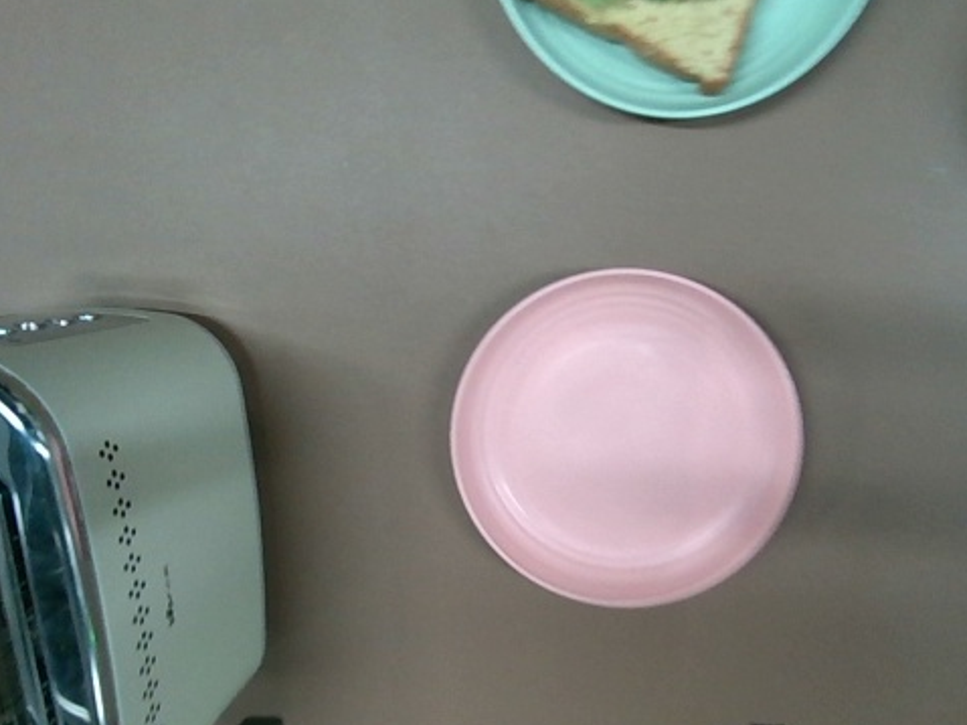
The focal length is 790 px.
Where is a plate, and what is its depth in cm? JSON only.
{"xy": [630, 420], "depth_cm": 46.5}
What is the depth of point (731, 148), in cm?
42.1
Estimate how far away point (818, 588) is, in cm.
49.0
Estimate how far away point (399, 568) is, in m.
0.505
